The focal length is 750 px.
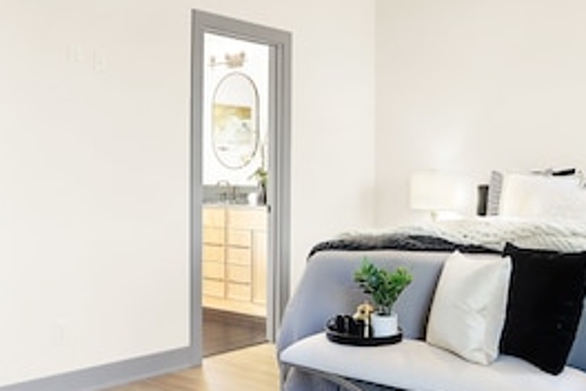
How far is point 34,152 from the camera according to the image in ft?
12.3

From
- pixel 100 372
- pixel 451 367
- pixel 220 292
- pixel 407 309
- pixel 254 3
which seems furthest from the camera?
pixel 220 292

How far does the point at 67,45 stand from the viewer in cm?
387

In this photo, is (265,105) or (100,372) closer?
(100,372)

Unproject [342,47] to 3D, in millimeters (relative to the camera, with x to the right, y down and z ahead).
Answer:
(390, -1153, 5765)

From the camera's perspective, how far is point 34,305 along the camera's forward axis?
3780mm

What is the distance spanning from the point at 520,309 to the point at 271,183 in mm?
2725

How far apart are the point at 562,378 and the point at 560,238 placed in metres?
0.74

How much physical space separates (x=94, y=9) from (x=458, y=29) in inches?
111

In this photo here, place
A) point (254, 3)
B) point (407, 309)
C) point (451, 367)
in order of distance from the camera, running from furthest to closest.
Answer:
point (254, 3)
point (407, 309)
point (451, 367)

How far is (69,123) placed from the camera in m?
3.90

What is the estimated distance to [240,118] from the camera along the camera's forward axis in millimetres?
6696

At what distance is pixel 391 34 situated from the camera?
599 centimetres

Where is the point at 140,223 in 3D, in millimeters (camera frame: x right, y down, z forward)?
(-865, 153, 4289)

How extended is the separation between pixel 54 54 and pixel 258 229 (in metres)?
2.34

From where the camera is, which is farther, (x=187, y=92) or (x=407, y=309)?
(x=187, y=92)

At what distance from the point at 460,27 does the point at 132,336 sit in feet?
10.7

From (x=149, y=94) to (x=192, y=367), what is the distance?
1.65 metres

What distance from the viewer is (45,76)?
378 cm

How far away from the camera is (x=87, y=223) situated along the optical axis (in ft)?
13.2

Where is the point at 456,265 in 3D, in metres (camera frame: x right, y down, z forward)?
(0.66, 0.28, 3.01)

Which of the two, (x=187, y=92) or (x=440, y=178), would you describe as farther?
(x=440, y=178)

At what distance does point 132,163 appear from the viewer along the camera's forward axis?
166 inches
